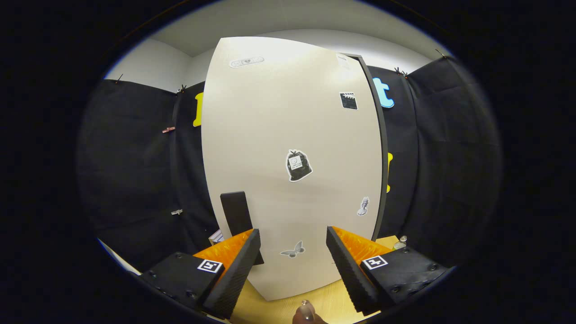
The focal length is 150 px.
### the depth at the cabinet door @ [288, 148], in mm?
The cabinet door @ [288, 148] appears at a camera distance of 266 mm.

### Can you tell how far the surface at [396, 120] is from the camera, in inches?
From the viewpoint of this photo, the surface at [396, 120] is 31.4 in away.

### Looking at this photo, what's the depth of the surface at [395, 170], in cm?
The surface at [395, 170] lies at roughly 84.8 cm from the camera.

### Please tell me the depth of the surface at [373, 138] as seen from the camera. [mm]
The depth of the surface at [373, 138] is 290 mm.

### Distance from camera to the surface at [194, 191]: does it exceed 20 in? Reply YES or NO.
YES

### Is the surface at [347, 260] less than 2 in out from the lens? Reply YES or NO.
NO

